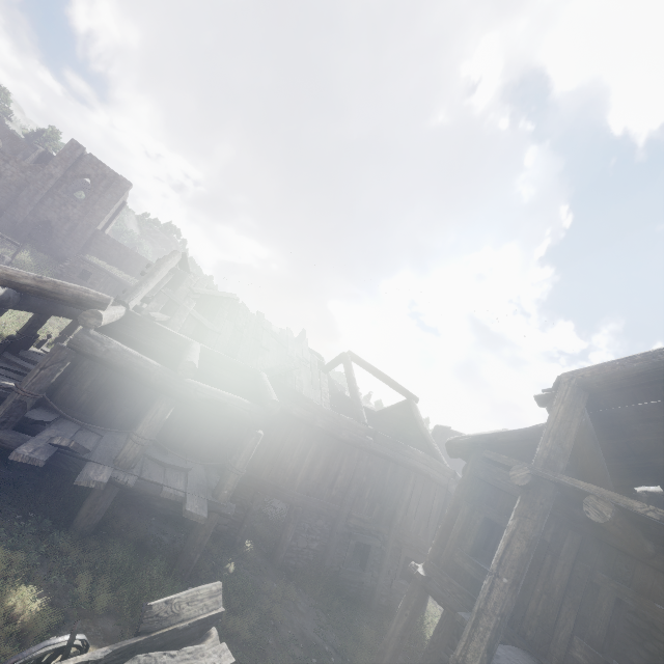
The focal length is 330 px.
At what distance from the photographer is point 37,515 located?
21.3 ft

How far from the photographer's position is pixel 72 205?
32.8m

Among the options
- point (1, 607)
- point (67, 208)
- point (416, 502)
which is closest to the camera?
point (1, 607)

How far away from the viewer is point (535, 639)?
5.98 metres

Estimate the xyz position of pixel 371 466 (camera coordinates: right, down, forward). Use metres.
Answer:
(1.49, 5.02, 12.40)

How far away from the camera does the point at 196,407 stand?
25.8 ft

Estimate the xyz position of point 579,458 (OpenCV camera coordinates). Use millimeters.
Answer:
(4323, 2202, 5801)

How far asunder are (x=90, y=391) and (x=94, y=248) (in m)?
32.7

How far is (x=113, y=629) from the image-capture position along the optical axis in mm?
5203

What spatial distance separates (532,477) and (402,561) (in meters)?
10.2

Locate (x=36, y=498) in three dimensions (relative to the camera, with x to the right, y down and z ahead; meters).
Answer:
(-6.11, 3.44, 6.87)

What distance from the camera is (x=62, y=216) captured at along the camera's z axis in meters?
32.5

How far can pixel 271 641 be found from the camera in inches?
294

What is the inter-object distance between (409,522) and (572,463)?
8621 mm

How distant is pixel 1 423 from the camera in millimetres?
6293

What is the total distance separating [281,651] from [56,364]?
7.88 m

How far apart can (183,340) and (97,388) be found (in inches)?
96.1

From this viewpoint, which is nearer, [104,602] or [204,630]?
[204,630]

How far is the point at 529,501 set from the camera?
4.94 m

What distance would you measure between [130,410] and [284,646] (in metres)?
6.92

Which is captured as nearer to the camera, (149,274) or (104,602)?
(104,602)

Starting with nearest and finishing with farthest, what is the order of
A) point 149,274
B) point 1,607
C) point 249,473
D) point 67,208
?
1. point 1,607
2. point 249,473
3. point 149,274
4. point 67,208

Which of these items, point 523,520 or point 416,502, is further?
point 416,502
